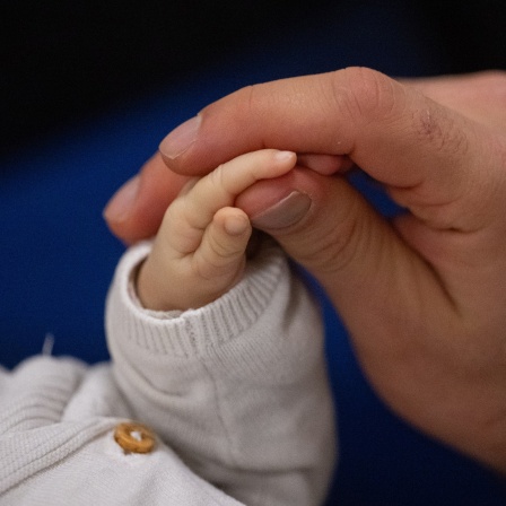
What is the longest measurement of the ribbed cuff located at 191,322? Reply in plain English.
Roughly 5.4 centimetres at its longest.

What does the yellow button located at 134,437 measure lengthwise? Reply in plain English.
I make the yellow button located at 134,437 about 1.2 centimetres.

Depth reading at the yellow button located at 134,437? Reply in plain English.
Its depth is about 32.8 centimetres.

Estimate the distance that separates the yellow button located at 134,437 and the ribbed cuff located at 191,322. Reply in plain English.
Around 3.8 centimetres, point to point.

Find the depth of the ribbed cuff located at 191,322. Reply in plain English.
Roughly 32.1 centimetres from the viewpoint.

